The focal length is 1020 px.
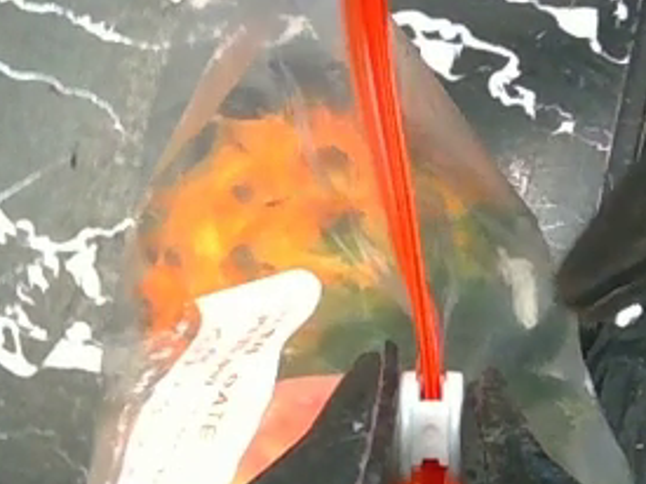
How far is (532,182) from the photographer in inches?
15.97

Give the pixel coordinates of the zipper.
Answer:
(384, 83)

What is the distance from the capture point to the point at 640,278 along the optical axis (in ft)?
0.401

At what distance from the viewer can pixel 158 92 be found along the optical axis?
397 millimetres

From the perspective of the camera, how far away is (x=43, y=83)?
396 millimetres

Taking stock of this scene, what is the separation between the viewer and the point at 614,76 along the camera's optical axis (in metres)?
0.415

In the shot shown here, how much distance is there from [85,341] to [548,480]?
312 mm

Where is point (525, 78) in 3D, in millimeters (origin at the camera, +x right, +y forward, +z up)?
(84, 411, 67)

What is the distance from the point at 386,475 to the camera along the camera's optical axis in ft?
0.347

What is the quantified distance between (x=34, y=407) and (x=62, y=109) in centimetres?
11.1

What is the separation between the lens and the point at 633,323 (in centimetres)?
40.4

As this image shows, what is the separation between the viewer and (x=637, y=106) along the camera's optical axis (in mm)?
415

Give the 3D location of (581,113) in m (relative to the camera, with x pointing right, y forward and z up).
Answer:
(0.108, 0.412, 0.053)
